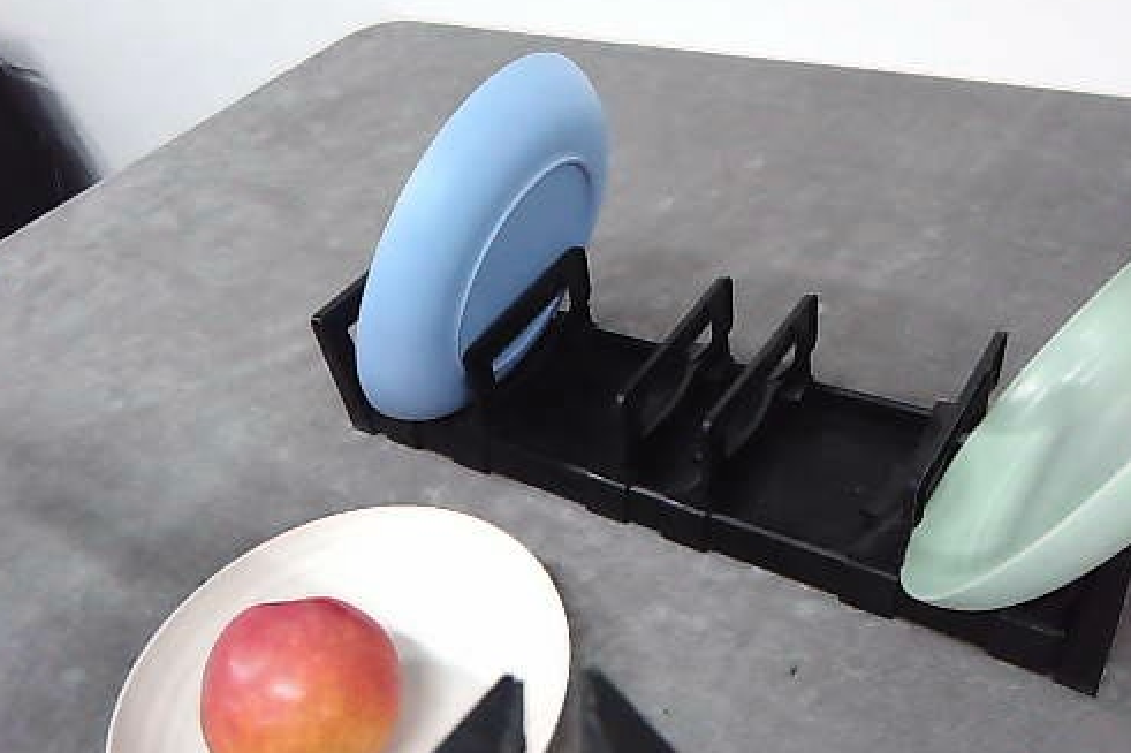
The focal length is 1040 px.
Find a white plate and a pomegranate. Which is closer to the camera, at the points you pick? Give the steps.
White plate: pixel (464, 599), depth ~ 48.3 cm
Pomegranate: pixel (300, 691), depth ~ 39.7 cm
Depths: 39.7 < 48.3
Answer: pomegranate
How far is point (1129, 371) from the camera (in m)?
0.431
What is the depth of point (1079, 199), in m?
0.640
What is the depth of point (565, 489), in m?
0.528
